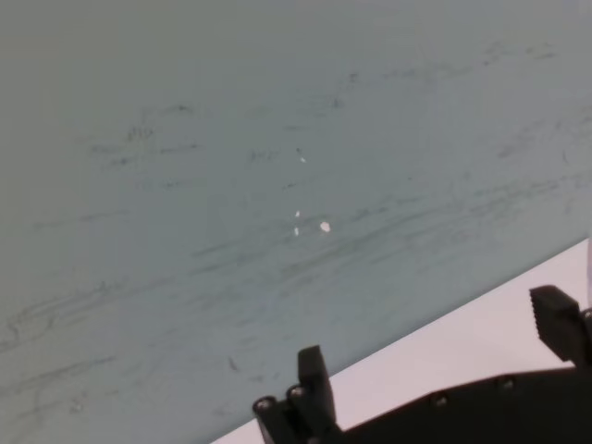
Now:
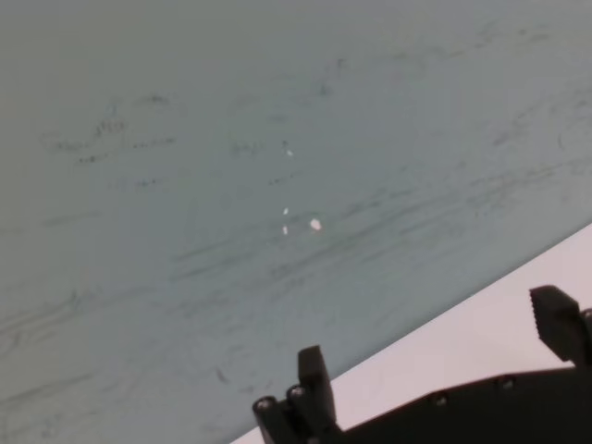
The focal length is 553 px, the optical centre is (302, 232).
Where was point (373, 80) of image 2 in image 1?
[383, 95]
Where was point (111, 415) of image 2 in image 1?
[131, 395]
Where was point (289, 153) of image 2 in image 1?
[302, 159]
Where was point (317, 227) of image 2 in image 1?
[327, 229]
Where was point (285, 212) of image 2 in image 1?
[296, 214]
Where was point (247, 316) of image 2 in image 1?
[258, 310]
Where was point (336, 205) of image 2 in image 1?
[344, 210]
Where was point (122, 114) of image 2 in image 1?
[151, 121]
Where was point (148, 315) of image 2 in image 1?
[167, 306]
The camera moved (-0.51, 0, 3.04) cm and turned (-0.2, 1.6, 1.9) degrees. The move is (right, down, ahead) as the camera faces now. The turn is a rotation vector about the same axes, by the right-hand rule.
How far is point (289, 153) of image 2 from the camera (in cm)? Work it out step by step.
In image 1: (302, 159)
Lens distortion: small
Corrected for the turn = (302, 159) rotated by (0.2, -1.6, -1.9) degrees = (284, 157)
Shift in x = 284 - 289 = -5 px, too small to triangulate
Estimated depth ≈ 40.1 cm
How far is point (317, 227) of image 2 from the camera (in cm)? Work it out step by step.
In image 1: (327, 229)
Lens distortion: small
Corrected for the turn = (327, 229) rotated by (0.2, -1.6, -1.9) degrees = (311, 227)
Shift in x = 311 - 317 = -6 px, too small to triangulate
Estimated depth ≈ 42.1 cm
